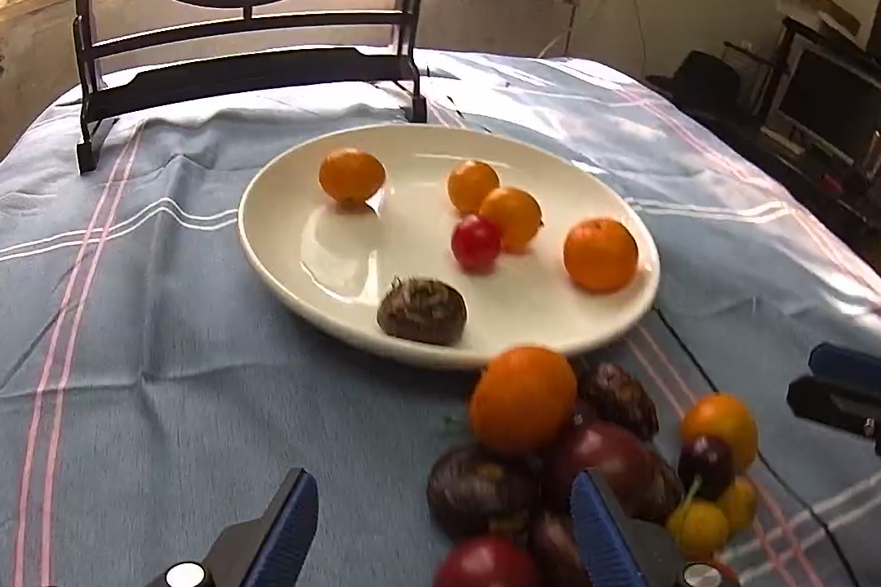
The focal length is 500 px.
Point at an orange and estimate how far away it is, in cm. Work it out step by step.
Pixel: (521, 399)
Endpoints: (499, 453), (549, 349)
Apparent size = √((549 − 499)² + (453 − 349)²) = 115 px
Real size ≈ 4.2 cm
Depth = focal length × real size ÷ apparent size = 500 × 4.2 ÷ 115 = 18.3 cm
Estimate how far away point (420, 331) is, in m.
0.231
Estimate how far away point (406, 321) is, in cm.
23.2
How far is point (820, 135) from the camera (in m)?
1.145
